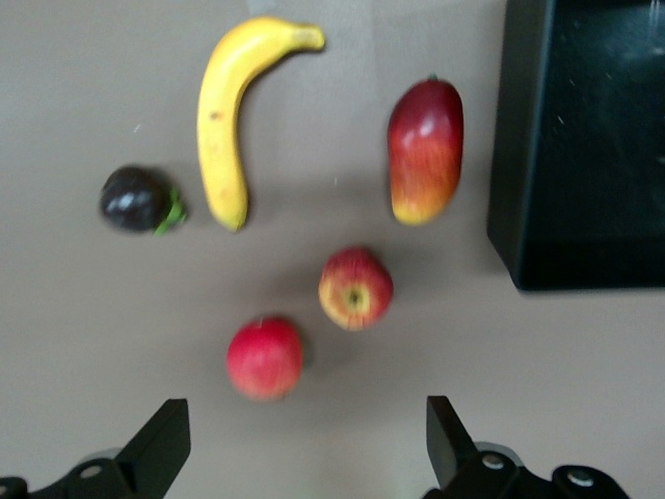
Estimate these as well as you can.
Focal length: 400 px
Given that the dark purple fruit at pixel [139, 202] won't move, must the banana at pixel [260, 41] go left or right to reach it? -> Left
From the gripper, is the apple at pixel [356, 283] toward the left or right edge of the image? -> Right
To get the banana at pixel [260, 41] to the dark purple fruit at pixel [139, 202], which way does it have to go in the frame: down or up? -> Down
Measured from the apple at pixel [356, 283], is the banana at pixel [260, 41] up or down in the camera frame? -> Up
